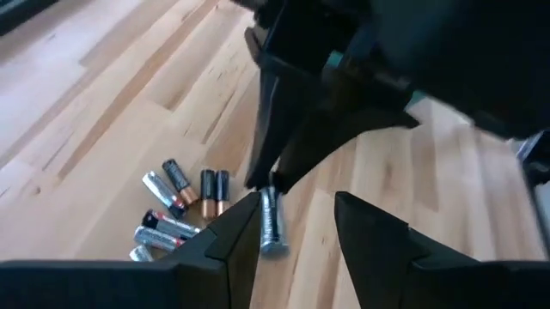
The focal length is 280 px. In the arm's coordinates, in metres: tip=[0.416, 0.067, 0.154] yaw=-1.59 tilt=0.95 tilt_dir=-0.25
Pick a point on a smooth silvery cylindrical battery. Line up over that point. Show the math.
Smooth silvery cylindrical battery: at (273, 245)
Spot straight below the gripper: (284, 223)
Error right in the image ≈ -0.006 m
Error up in the image ≈ -0.011 m
Image right, in the arm's axes = (cos(yaw), sin(yaw)) = (cos(-1.59), sin(-1.59)) = (-0.019, -1.000)
Image up, in the arm's axes = (-sin(yaw), cos(yaw)) = (1.000, -0.019)
Move = error right × image right + error up × image up = -0.006 × (-0.019, -1.000) + (-0.011) × (1.000, -0.019) = (-0.011, 0.006) m
Goal = tip + move = (0.416, 0.067) + (-0.011, 0.006) = (0.405, 0.073) m
Length of the move = √((-0.011)² + 0.006²) = 0.013 m
Lined up to begin with (within 0.02 m)? 0.013 < 0.02, so yes
